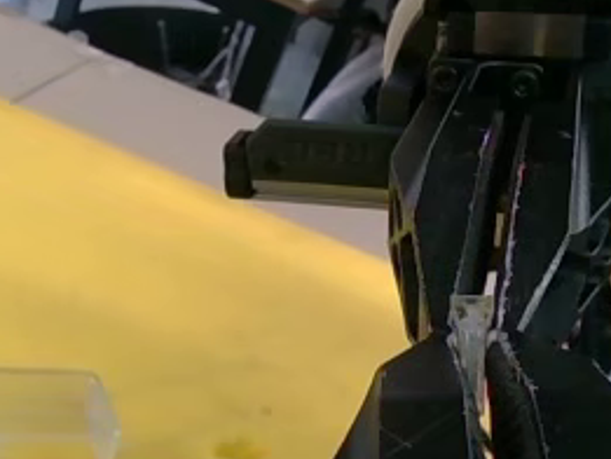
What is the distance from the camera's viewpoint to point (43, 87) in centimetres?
64.9

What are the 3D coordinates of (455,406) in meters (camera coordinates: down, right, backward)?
(0.014, 0.012, -0.072)

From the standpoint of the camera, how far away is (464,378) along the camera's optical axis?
7.7 cm

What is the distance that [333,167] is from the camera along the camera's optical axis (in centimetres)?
18.7

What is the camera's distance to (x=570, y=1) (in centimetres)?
16.0

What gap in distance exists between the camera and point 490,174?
138 mm

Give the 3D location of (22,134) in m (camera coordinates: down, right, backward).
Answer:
(-0.053, -0.160, -0.540)

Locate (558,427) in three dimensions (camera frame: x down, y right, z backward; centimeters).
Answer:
(1.6, 2.0, -7.1)

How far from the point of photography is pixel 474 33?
166 millimetres

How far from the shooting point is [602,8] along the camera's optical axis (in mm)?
161

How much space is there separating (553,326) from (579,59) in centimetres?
6.3

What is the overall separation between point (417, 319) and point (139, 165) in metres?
0.46

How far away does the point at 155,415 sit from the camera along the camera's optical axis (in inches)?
13.90

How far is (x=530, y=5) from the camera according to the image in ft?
0.54
